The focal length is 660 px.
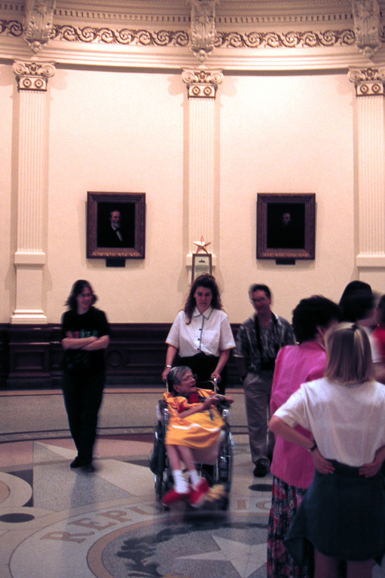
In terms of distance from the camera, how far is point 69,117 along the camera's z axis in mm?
11391

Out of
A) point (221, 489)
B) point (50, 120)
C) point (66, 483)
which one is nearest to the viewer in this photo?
point (221, 489)

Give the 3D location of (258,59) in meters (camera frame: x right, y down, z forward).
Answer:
(1.16, -4.02, 11.55)

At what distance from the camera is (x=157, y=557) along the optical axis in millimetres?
3902

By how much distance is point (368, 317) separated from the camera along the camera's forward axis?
4.45 meters

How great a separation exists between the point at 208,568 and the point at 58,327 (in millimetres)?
7860

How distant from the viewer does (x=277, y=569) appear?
10.3 ft

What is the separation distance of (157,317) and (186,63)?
14.6 ft

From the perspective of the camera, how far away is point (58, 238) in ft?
37.1

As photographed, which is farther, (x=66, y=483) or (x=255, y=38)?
(x=255, y=38)

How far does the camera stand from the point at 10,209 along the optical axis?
11.2 metres

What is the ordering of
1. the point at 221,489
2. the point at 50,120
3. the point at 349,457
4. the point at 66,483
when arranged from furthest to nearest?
the point at 50,120 > the point at 66,483 > the point at 221,489 > the point at 349,457

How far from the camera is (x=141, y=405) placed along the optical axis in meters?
9.59

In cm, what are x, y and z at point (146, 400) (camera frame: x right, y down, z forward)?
(-70, 169, 1001)

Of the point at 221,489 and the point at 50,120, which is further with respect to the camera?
the point at 50,120

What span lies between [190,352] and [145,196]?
6.20 meters

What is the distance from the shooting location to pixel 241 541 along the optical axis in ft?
13.7

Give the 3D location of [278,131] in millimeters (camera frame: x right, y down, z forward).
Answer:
(1502, -2760, 11570)

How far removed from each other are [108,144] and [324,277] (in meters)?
4.40

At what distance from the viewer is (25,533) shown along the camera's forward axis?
431 centimetres

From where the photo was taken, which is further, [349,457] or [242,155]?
[242,155]

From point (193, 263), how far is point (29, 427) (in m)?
4.42

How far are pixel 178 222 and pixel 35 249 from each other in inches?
98.4
